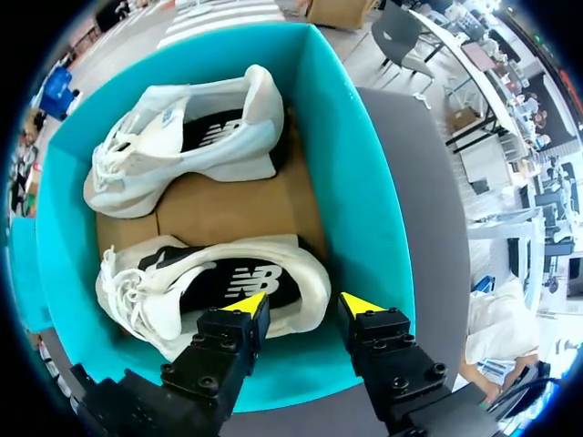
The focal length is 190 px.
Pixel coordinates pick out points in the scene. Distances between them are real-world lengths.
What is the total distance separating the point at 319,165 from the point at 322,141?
0.03 m

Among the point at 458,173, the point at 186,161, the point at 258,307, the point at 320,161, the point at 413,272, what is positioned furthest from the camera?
the point at 458,173

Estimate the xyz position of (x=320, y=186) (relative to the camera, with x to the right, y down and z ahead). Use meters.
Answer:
(0.017, -0.042, 0.208)

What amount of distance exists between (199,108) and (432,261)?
39.3 cm

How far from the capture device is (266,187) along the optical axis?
223mm

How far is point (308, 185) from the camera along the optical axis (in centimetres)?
23.2

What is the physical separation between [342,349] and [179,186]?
9.86 inches

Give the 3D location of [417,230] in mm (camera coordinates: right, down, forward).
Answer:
(179, 10, 265)

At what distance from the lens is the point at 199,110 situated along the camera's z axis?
15.7 centimetres

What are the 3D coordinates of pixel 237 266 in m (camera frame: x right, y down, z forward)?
(-0.064, 0.040, 0.172)

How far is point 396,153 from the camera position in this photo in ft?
0.89

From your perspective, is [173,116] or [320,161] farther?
[320,161]

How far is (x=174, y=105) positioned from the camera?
0.381ft

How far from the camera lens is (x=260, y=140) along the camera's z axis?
149mm

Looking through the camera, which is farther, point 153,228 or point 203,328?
point 153,228

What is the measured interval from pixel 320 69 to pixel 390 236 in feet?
0.49

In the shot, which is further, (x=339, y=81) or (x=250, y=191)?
(x=250, y=191)

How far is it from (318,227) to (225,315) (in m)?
0.17

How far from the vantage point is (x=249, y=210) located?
21.7 centimetres

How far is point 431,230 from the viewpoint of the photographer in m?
0.27

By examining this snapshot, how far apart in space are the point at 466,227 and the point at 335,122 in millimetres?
365

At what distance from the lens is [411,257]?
25.9 centimetres

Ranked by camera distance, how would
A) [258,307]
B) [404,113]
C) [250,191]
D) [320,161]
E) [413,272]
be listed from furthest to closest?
1. [404,113]
2. [413,272]
3. [250,191]
4. [320,161]
5. [258,307]
